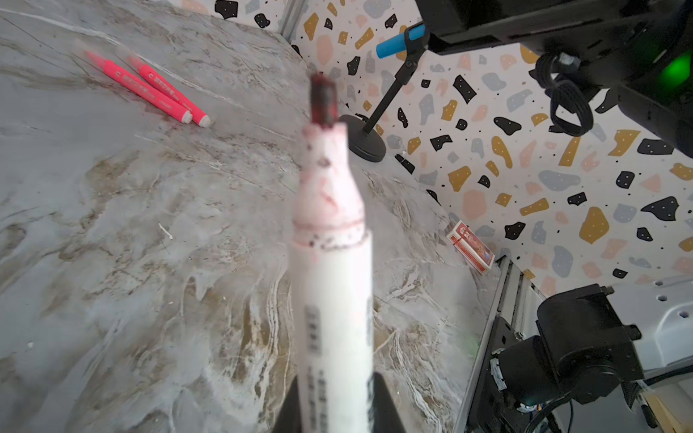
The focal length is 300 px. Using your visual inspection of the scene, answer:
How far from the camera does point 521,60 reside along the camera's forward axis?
555 mm

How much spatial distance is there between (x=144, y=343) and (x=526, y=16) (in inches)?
10.65

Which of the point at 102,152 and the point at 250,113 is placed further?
the point at 250,113

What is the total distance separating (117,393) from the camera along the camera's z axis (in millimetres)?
183

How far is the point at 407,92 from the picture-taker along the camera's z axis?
0.674 m

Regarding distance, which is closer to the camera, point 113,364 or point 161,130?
point 113,364

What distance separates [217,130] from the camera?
15.18 inches

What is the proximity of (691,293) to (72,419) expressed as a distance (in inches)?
18.90

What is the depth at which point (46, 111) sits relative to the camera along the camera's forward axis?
27.1 cm

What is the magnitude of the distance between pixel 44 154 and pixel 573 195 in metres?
0.743

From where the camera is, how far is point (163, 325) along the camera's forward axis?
21.9 centimetres

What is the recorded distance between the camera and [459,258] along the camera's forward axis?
1.733 feet

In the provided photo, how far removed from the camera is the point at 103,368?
18.7cm

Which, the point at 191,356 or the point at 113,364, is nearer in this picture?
the point at 113,364

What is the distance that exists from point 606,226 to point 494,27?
0.603 m

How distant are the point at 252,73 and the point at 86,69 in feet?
0.814

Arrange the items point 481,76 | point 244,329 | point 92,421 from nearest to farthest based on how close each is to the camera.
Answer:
point 92,421 < point 244,329 < point 481,76

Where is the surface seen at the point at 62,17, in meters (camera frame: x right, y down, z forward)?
(-0.336, -0.221, 0.357)

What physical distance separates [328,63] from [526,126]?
1.530ft

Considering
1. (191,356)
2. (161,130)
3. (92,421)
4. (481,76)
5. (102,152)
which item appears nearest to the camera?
(92,421)

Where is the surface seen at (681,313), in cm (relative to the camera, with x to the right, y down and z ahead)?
(30.0, 8.1, 27.1)

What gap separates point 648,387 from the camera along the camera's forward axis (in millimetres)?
543

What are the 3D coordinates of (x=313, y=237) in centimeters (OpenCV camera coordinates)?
(-0.5, 0.3, 5.0)
